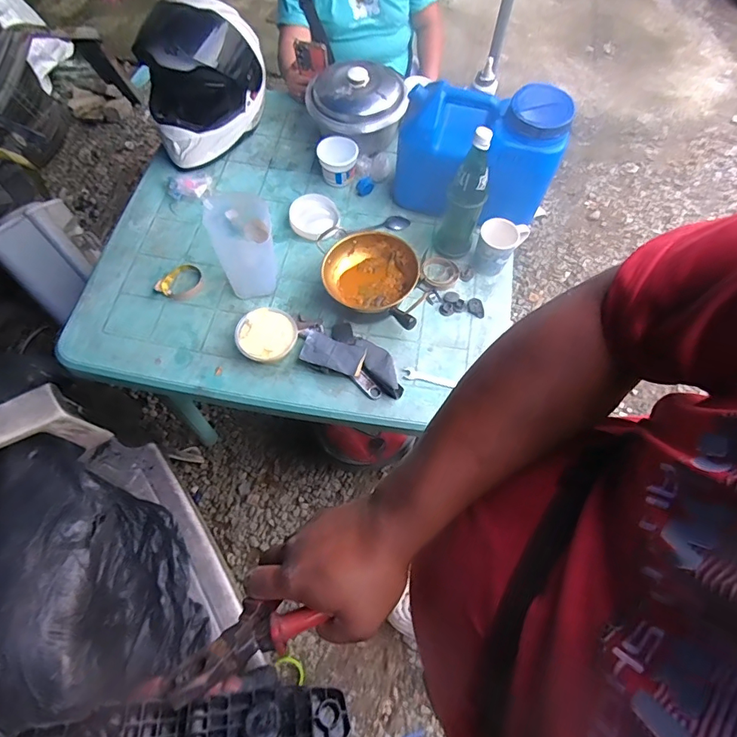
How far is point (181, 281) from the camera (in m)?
0.955
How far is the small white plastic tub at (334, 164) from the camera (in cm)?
107.9
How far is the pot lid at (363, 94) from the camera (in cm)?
105.7
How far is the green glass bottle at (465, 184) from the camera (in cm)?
91.2
